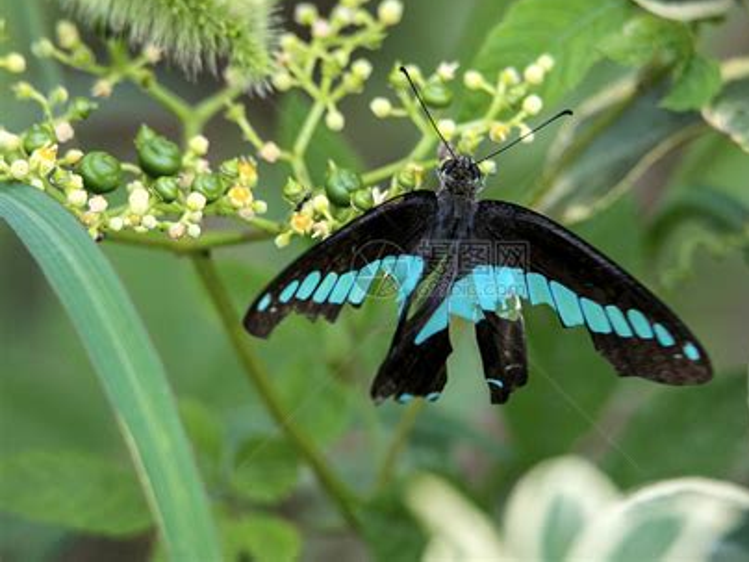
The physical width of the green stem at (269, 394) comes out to 0.2 cm.
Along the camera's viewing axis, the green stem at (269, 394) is 33.1 cm out.
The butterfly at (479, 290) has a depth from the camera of 30.0 cm.
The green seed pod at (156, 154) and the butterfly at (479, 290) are 5.2 cm apart.
